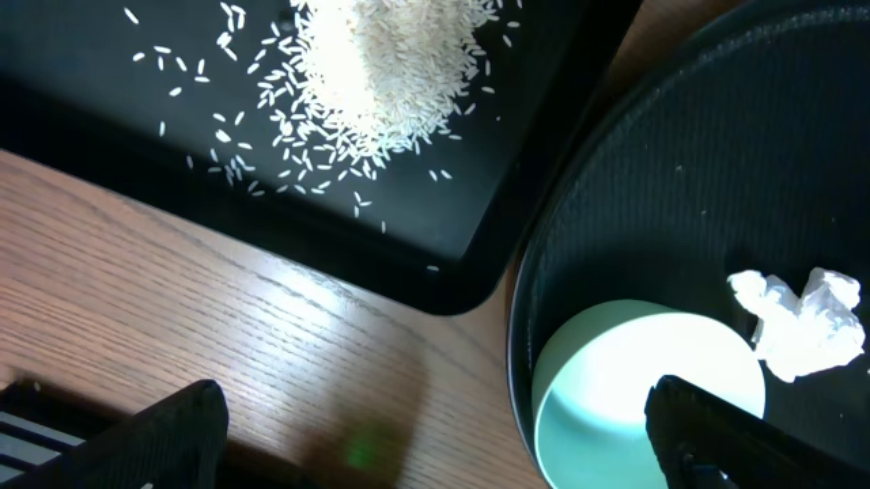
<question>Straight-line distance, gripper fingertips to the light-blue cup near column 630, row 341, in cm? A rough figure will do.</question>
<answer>19 cm, roughly.</answer>
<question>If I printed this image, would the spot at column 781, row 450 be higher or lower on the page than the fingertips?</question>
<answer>In the image, the spot at column 781, row 450 appears lower than the fingertips.</answer>
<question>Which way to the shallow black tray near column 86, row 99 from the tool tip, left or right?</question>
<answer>I'm going with left.</answer>
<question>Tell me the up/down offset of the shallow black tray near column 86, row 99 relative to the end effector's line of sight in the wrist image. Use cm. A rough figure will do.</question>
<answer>Looks like 4 cm up.</answer>
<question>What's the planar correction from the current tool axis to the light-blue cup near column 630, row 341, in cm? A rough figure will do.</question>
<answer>Move 11 cm right and 9 cm down.</answer>
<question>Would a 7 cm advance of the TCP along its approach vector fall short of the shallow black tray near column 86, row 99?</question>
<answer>yep</answer>
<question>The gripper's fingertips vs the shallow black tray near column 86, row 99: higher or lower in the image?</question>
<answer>In the image, the gripper's fingertips appear lower than the shallow black tray near column 86, row 99.</answer>
